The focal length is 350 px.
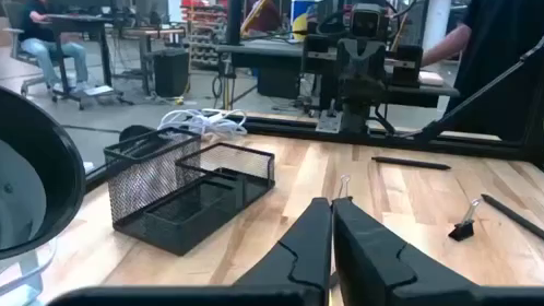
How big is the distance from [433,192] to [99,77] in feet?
14.152

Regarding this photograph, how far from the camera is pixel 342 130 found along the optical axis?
793mm

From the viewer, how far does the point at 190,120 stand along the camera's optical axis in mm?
749

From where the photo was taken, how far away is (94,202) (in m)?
0.510

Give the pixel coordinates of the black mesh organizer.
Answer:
[184, 189]

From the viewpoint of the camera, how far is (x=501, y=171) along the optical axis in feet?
2.087

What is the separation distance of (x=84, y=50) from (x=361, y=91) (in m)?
4.032

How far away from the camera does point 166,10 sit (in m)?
4.368

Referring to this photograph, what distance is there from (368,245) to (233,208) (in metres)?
0.421

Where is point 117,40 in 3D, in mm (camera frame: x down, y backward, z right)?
(-1267, -4126, -1739)

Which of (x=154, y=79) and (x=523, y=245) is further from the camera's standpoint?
(x=154, y=79)

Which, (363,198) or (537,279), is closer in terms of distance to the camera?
(537,279)

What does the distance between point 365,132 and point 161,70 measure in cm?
363.3

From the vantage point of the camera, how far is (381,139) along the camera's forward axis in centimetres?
75.0

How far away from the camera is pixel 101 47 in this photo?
12.815 ft

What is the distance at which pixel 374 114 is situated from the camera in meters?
0.798

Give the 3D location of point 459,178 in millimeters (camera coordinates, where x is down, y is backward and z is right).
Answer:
(46, -606, 336)

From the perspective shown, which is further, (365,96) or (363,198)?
(365,96)
